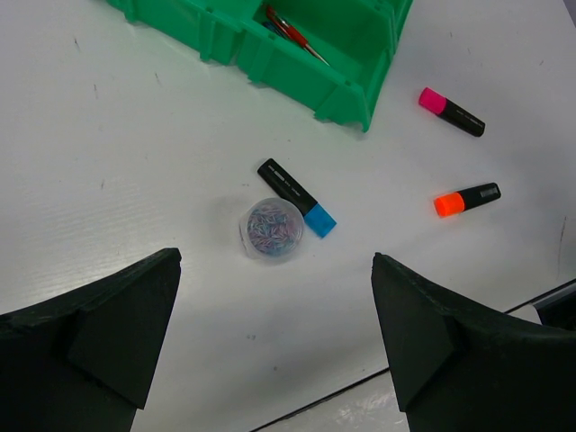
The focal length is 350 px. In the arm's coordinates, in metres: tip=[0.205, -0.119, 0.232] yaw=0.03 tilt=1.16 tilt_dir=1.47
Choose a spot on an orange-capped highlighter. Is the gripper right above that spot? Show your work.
Orange-capped highlighter: pixel (454, 202)
Where the gripper would land: (217, 289)
Offset right in the picture: about 0.286 m
Offset up in the picture: about 0.112 m
Picture right, in the arm's axes = (cos(yaw), sin(yaw)) = (cos(0.03), sin(0.03)) = (1.000, 0.030)
Picture up, in the arm's axes = (-sin(yaw), cos(yaw)) = (-0.030, 1.000)
Move = offset right * picture right + offset up * picture up = 0.286 * (1.000, 0.030) + 0.112 * (-0.030, 1.000) = (0.283, 0.121) m
Target = tip + move = (0.205, -0.119) + (0.283, 0.121) = (0.488, 0.002) m
Distance to move = sqrt(0.283^2 + 0.121^2) = 0.308 m
Lined up (within 0.02 m)? 0.308 >= 0.02, so no
